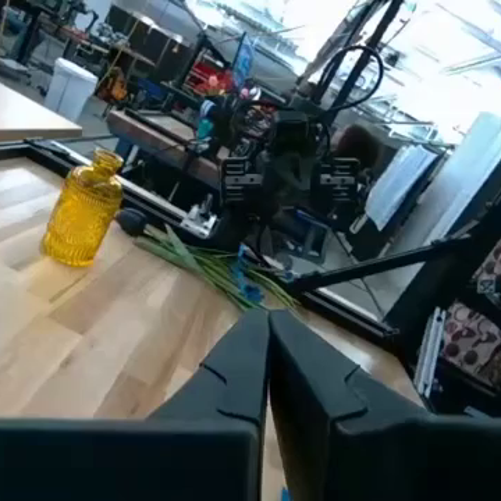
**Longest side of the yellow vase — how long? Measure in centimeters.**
About 13 cm.

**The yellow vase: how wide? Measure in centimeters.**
It's about 6 cm across.

